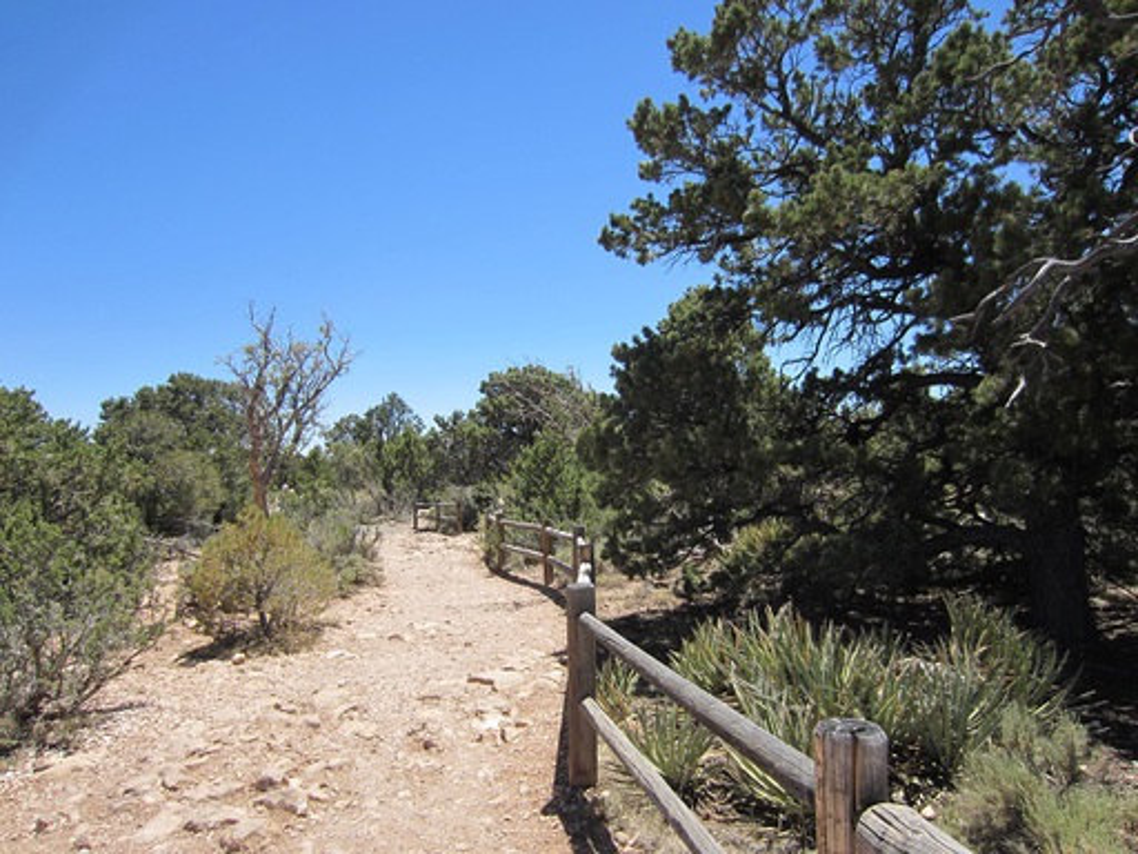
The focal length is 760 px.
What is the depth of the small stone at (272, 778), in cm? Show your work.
Edge pixels: (252, 784), (288, 772)
Physical span ≈ 23.2 cm
Span in the image = sqrt((288 - 252)^2 + (784 - 772)^2) = 38 px
Distance from the camera = focal length * physical span / span in the image = 760 * 23.2 / 38 = 464.0 cm
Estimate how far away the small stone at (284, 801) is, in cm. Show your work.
Edge pixels: (256, 798), (308, 809)
Physical span ≈ 30.9 cm
Span in the image = sqrt((308 - 256)^2 + (809 - 798)^2) = 53 px
Distance from the camera = focal length * physical span / span in the image = 760 * 30.9 / 53 = 443.1 cm
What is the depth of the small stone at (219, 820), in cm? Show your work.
Edge pixels: (182, 826), (245, 811)
Physical span ≈ 35.6 cm
Span in the image = sqrt((245 - 182)^2 + (826 - 811)^2) = 65 px
Distance from the camera = focal length * physical span / span in the image = 760 * 35.6 / 65 = 416.2 cm
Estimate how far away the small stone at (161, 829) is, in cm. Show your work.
Edge pixels: (136, 843), (180, 813)
Physical span ≈ 28.5 cm
Span in the image = sqrt((180 - 136)^2 + (843 - 813)^2) = 53 px
Distance from the camera = focal length * physical span / span in the image = 760 * 28.5 / 53 = 408.7 cm
